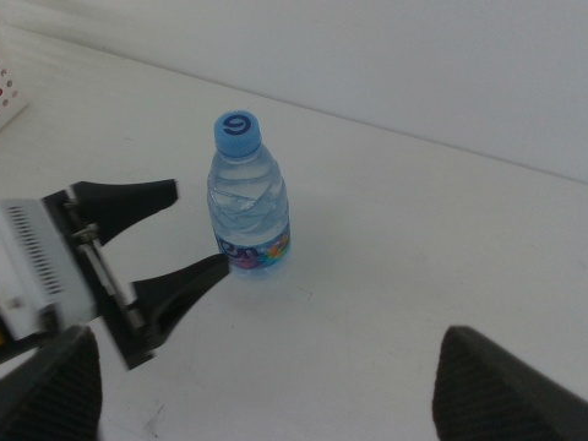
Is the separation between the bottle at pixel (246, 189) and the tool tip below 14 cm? No.
